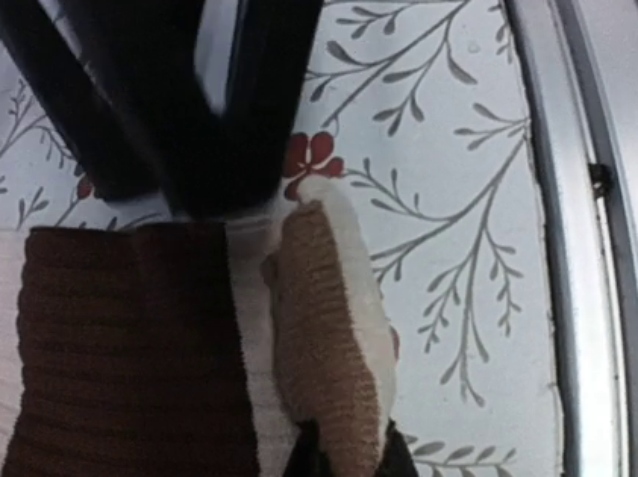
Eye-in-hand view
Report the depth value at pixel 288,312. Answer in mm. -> Pixel 288,312 sits about 108 mm away.
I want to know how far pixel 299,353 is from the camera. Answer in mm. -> 102 mm.
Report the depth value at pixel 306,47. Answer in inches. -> Estimated at 2.8 in.
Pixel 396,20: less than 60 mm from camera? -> no
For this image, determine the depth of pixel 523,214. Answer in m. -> Roughly 0.114 m from the viewpoint.
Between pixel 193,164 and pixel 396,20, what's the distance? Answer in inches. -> Close to 3.8 in.
